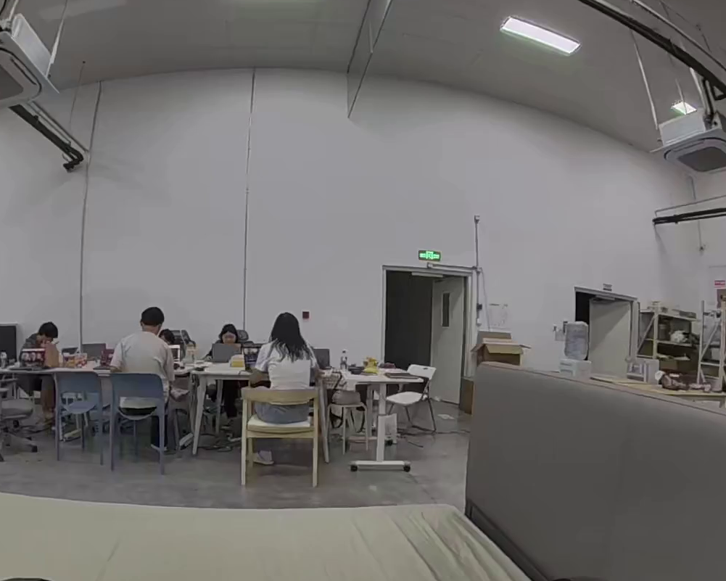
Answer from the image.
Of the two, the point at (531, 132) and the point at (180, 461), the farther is the point at (531, 132).
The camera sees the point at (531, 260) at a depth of 7.03 metres.
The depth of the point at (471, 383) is 6.05 metres.
